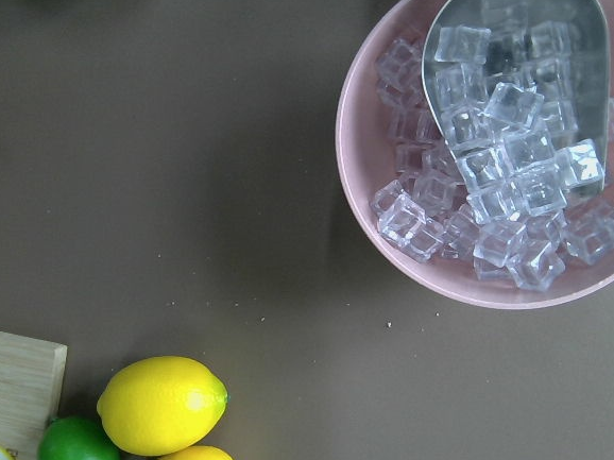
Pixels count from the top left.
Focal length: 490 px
### Would you say the spot at (479, 232) is behind the spot at (51, 136), depth-wise, from the camera's view?
A: No
B: Yes
A: No

### Measured from the camera, is the spot at (74, 227) farther than the spot at (598, 114)?
A: Yes
B: No
A: Yes

### Distance between the spot at (74, 227) and the spot at (598, 114) please
A: 0.228 meters
B: 0.385 meters
C: 0.135 meters
D: 0.650 meters
B: 0.385 meters

### Need depth of the spot at (19, 145) from the camera.
A: 0.725 meters
B: 0.412 meters
B: 0.412 meters

### Would you say the spot at (309, 185) sits under 0.2 meters away from the camera?
A: No
B: Yes
A: No

